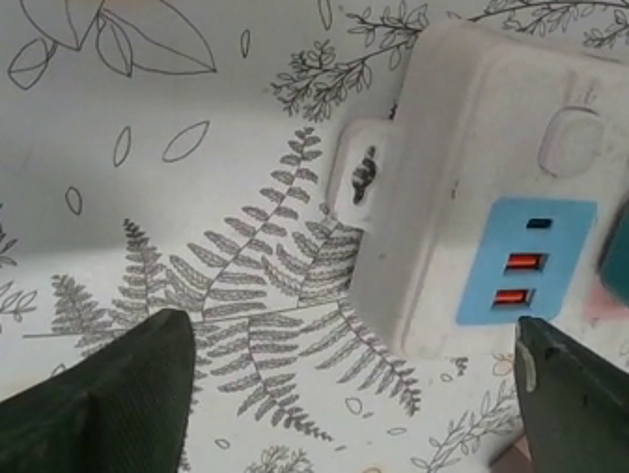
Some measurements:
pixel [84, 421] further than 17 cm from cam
no

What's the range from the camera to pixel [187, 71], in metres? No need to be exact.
0.15

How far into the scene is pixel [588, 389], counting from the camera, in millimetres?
99

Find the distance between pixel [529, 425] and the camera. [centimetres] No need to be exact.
13

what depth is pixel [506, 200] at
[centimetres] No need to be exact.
16

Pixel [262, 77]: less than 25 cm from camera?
yes

